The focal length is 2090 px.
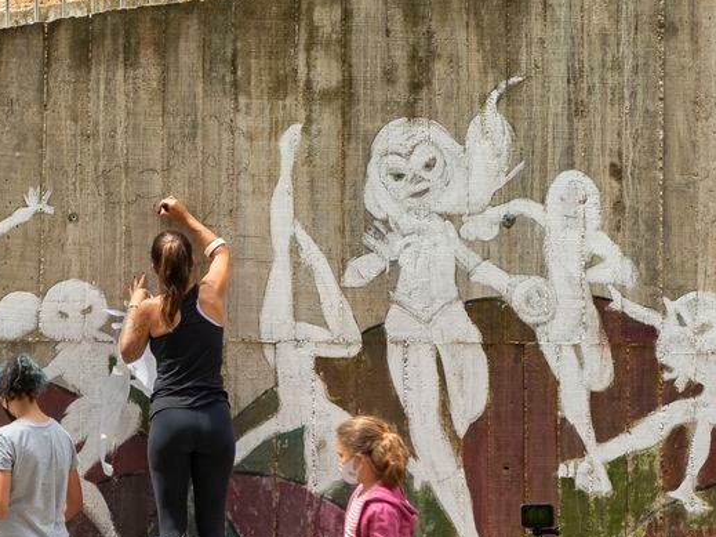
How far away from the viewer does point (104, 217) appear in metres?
9.26

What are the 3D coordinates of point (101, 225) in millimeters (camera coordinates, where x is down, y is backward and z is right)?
(-190, -9264, -1140)

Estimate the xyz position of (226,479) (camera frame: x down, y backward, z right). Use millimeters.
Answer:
(910, -9030, -566)

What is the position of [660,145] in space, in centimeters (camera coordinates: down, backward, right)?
(-55, -950, 136)

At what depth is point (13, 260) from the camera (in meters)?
9.21

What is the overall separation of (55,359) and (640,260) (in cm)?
265

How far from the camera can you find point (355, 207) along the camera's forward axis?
9.39 meters

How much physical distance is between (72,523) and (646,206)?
9.60ft

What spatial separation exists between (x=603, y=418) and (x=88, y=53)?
2819mm

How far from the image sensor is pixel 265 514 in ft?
30.4

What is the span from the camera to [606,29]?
9.52 m

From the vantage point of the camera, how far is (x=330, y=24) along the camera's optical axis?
9.42 metres

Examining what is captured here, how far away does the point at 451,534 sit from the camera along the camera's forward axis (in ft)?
30.5

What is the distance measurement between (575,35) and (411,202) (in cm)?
107

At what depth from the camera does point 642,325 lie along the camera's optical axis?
945cm

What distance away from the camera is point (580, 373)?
942 centimetres

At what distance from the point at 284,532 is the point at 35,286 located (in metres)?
1.55

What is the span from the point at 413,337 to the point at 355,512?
3.79 ft
